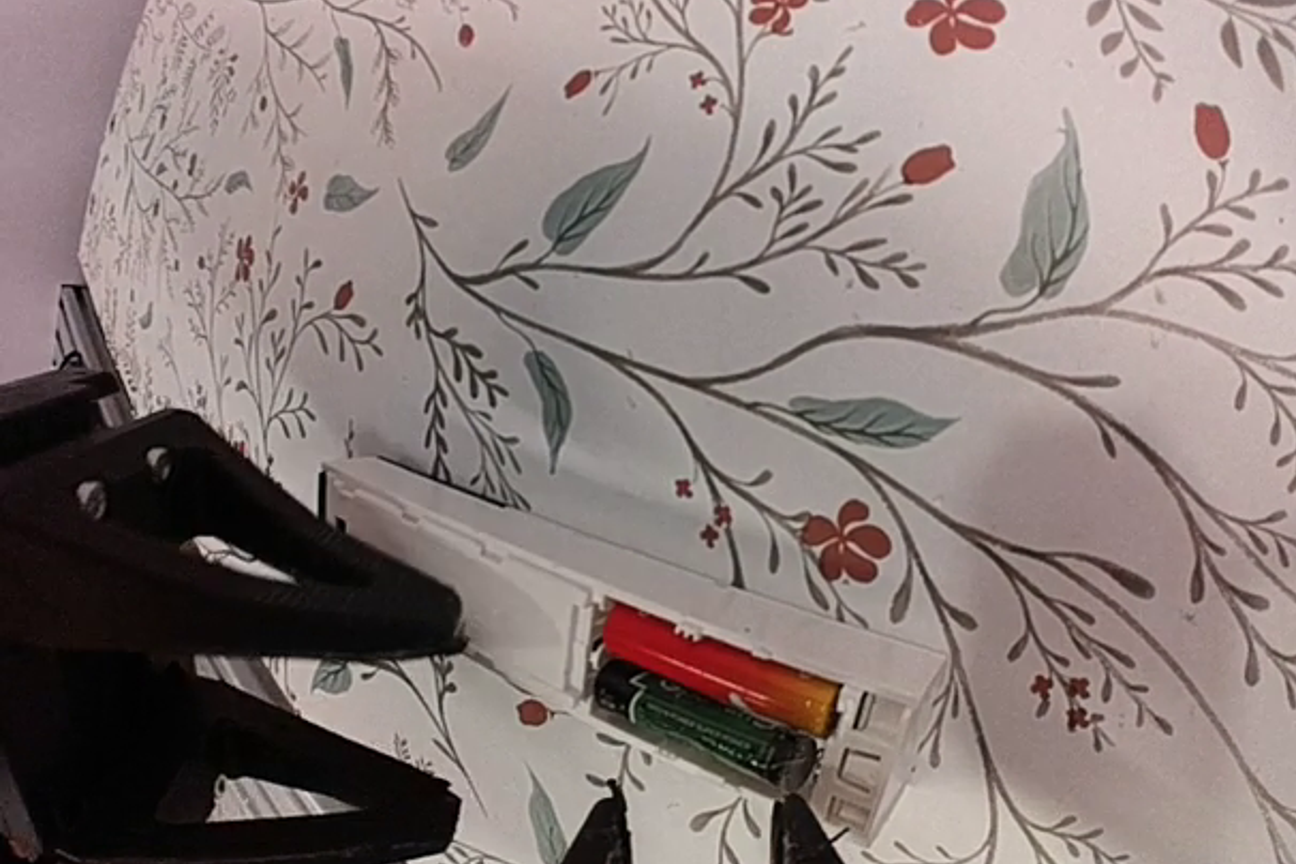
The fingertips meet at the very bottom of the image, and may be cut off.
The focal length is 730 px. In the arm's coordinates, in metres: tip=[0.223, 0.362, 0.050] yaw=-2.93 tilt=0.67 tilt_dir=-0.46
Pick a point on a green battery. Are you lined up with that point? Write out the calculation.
Green battery: pixel (653, 702)
Spot straight below the gripper: (760, 769)
Error right in the picture: about -0.020 m
Error up in the picture: about 0.008 m
Picture right, in the arm's axes = (cos(yaw), sin(yaw)) = (cos(-2.93), sin(-2.93)) = (-0.978, -0.210)
Picture up, in the arm's axes = (-sin(yaw), cos(yaw)) = (0.210, -0.978)
Move = error right * picture right + error up * picture up = -0.020 * (-0.978, -0.210) + 0.008 * (0.210, -0.978) = (0.021, -0.004) m
Target = tip + move = (0.223, 0.362) + (0.021, -0.004) = (0.244, 0.358) m
Distance to move = sqrt(0.021^2 + (-0.004)^2) = 0.021 m
Lined up (within 0.02 m)? 0.021 >= 0.02, so no
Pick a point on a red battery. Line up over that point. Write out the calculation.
Red battery: pixel (777, 691)
Spot straight below the gripper: (760, 769)
Error right in the picture: about 0.002 m
Error up in the picture: about 0.014 m
Picture right, in the arm's axes = (cos(yaw), sin(yaw)) = (cos(-2.93), sin(-2.93)) = (-0.978, -0.210)
Picture up, in the arm's axes = (-sin(yaw), cos(yaw)) = (0.210, -0.978)
Move = error right * picture right + error up * picture up = 0.002 * (-0.978, -0.210) + 0.014 * (0.210, -0.978) = (0.001, -0.014) m
Target = tip + move = (0.223, 0.362) + (0.001, -0.014) = (0.224, 0.348) m
Distance to move = sqrt(0.001^2 + (-0.014)^2) = 0.014 m
Lined up before moving (within 0.02 m)? 0.014 < 0.02, so yes
